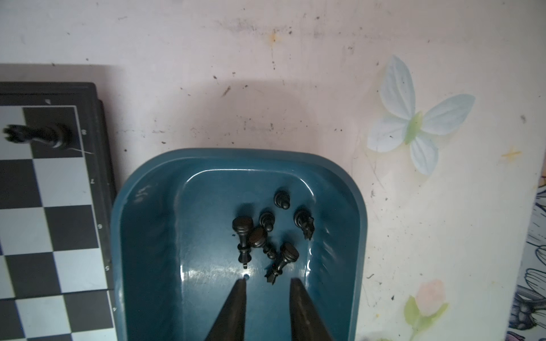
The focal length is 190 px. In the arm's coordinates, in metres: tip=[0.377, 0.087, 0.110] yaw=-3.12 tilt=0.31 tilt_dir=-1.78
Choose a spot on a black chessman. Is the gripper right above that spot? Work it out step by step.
Black chessman: pixel (289, 252)
Spot straight below the gripper: (258, 220)
Gap right in the image ~ 0.028 m
Gap up in the image ~ -0.028 m
Image right, in the arm's axes = (cos(yaw), sin(yaw)) = (cos(-3.12), sin(-3.12)) = (-1.000, -0.022)
Image up, in the arm's axes = (-sin(yaw), cos(yaw)) = (0.022, -1.000)
Move = gap right * image right + gap up * image up = 0.028 * (-1.000, -0.022) + (-0.028) * (0.022, -1.000) = (-0.029, 0.027) m
Target = tip + move = (0.377, 0.087) + (-0.029, 0.027) = (0.348, 0.114) m
Length of the move = sqrt((-0.029)**2 + 0.027**2) = 0.040 m
Lined up (within 0.02 m)? 0.040 >= 0.02, so no
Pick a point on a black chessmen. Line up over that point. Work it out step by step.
Black chessmen: pixel (304, 220)
Spot straight below the gripper: (258, 220)
Gap right in the image ~ 0.042 m
Gap up in the image ~ 0.001 m
Image right, in the arm's axes = (cos(yaw), sin(yaw)) = (cos(-3.12), sin(-3.12)) = (-1.000, -0.022)
Image up, in the arm's axes = (-sin(yaw), cos(yaw)) = (0.022, -1.000)
Move = gap right * image right + gap up * image up = 0.042 * (-1.000, -0.022) + 0.001 * (0.022, -1.000) = (-0.042, -0.002) m
Target = tip + move = (0.377, 0.087) + (-0.042, -0.002) = (0.335, 0.085) m
Length of the move = sqrt((-0.042)**2 + (-0.002)**2) = 0.042 m
Already lined up (within 0.02 m)? 0.042 >= 0.02, so no
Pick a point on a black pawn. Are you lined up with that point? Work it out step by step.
Black pawn: pixel (258, 235)
Spot straight below the gripper: (258, 220)
Gap right in the image ~ 0.000 m
Gap up in the image ~ -0.010 m
Image right, in the arm's axes = (cos(yaw), sin(yaw)) = (cos(-3.12), sin(-3.12)) = (-1.000, -0.022)
Image up, in the arm's axes = (-sin(yaw), cos(yaw)) = (0.022, -1.000)
Move = gap right * image right + gap up * image up = 0.000 * (-1.000, -0.022) + (-0.010) * (0.022, -1.000) = (0.000, 0.010) m
Target = tip + move = (0.377, 0.087) + (0.000, 0.010) = (0.377, 0.097) m
Length of the move = sqrt(0.000**2 + 0.010**2) = 0.010 m
Lined up (within 0.02 m)? 0.010 < 0.02, so yes
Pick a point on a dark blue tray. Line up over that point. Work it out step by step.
Dark blue tray: pixel (181, 199)
Spot straight below the gripper: (258, 220)
Gap right in the image ~ -0.072 m
Gap up in the image ~ 0.020 m
Image right, in the arm's axes = (cos(yaw), sin(yaw)) = (cos(-3.12), sin(-3.12)) = (-1.000, -0.022)
Image up, in the arm's axes = (-sin(yaw), cos(yaw)) = (0.022, -1.000)
Move = gap right * image right + gap up * image up = -0.072 * (-1.000, -0.022) + 0.020 * (0.022, -1.000) = (0.072, -0.018) m
Target = tip + move = (0.377, 0.087) + (0.072, -0.018) = (0.449, 0.069) m
Length of the move = sqrt(0.072**2 + (-0.018)**2) = 0.074 m
Already lined up (within 0.02 m)? 0.074 >= 0.02, so no
